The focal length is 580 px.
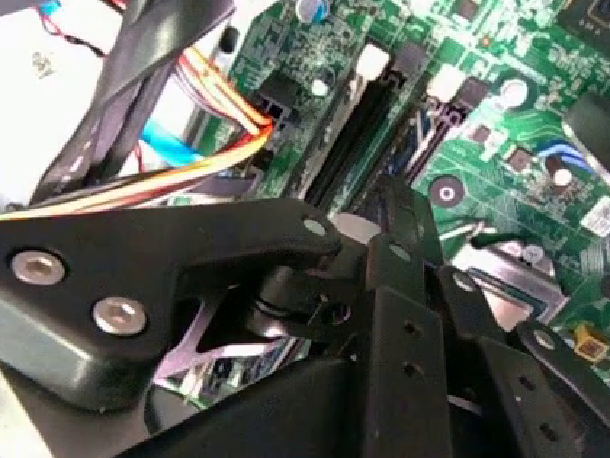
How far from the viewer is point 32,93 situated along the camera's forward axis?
21.2 cm

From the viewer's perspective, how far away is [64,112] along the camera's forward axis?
214mm

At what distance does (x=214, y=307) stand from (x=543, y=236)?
135 mm

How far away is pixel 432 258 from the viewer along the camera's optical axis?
137 millimetres

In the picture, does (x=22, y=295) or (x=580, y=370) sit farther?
(x=580, y=370)

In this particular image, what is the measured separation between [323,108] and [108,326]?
0.404 ft

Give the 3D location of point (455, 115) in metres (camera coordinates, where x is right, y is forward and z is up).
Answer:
(0.043, 0.164, 0.033)

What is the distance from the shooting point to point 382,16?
0.17 meters

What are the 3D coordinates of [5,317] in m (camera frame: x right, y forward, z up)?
(-0.036, 0.072, -0.011)

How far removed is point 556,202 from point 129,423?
0.16m

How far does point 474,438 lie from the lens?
8.6 cm

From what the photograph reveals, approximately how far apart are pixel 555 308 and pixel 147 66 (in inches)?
6.39

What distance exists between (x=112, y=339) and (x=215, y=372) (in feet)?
0.53

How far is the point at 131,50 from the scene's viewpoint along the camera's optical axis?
0.12 m

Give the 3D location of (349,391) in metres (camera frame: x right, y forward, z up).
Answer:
(0.007, 0.083, -0.024)

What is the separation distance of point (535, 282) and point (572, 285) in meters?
0.02

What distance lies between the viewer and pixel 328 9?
16.8 centimetres

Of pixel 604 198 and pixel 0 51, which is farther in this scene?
pixel 0 51

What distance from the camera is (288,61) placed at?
17.7 centimetres

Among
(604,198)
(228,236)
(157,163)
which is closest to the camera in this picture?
(228,236)

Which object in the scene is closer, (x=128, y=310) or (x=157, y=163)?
(x=128, y=310)

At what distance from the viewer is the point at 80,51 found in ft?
0.46

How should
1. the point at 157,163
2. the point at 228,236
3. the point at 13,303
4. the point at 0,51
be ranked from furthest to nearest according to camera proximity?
the point at 0,51 > the point at 157,163 > the point at 228,236 > the point at 13,303
